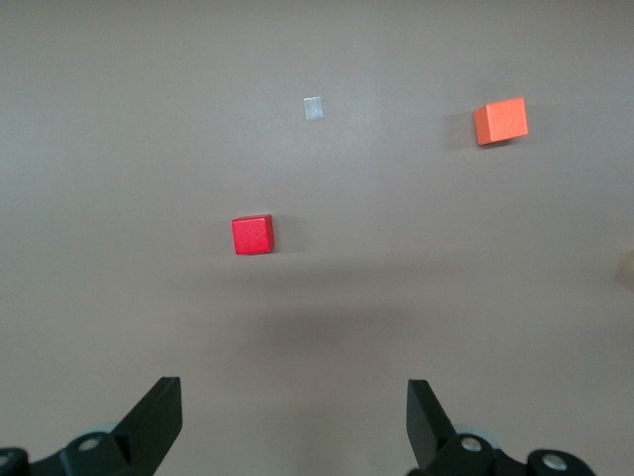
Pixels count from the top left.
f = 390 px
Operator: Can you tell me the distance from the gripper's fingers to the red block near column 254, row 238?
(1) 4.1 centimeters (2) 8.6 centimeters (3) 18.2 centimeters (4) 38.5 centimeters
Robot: 4
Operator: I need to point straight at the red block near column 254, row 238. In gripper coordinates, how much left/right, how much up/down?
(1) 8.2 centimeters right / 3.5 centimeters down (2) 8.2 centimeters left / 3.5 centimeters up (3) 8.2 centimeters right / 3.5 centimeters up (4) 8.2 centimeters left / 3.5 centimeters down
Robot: 2
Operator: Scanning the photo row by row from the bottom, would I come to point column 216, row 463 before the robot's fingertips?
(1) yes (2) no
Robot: 1
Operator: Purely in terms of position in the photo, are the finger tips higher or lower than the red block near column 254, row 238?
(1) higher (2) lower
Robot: 2
